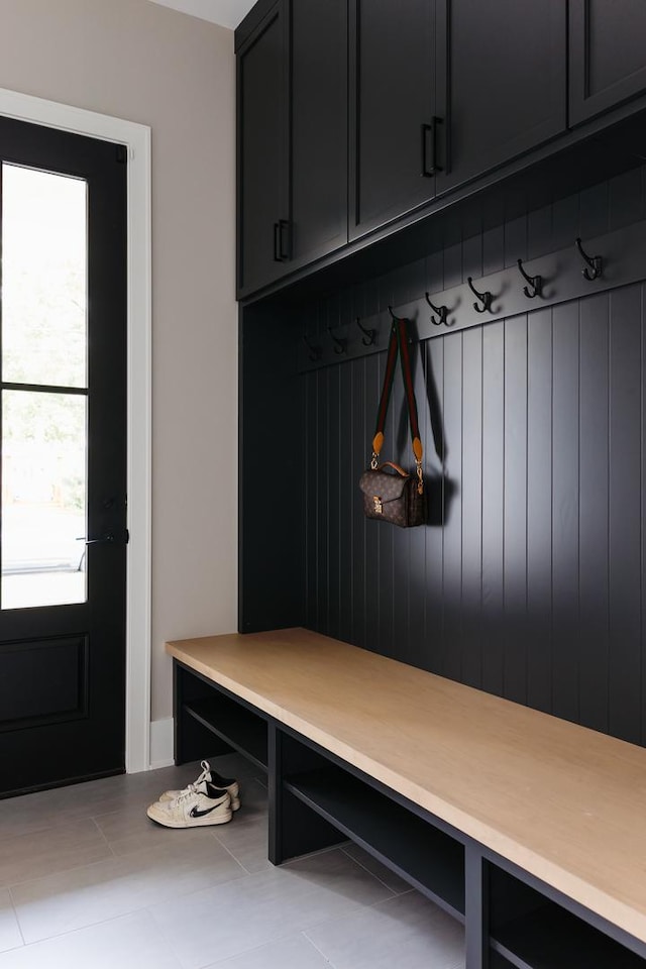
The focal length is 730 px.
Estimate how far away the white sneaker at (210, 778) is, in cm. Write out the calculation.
Edge pixels: (162, 793), (241, 804)
Physical span across the view ≈ 25.6 cm
Span in the image = √((241 - 162)² + (804 - 793)²) = 80 px
Distance from the camera = focal length · physical span / span in the image = 730 · 25.6 / 80 = 233.6 cm
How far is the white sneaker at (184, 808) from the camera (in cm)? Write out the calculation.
Edge pixels: (146, 812), (231, 805)
Physical span across the view ≈ 26.3 cm
Span in the image = √((231 - 146)² + (812 - 805)²) = 85 px
Distance from the camera = focal length · physical span / span in the image = 730 · 26.3 / 85 = 225.9 cm
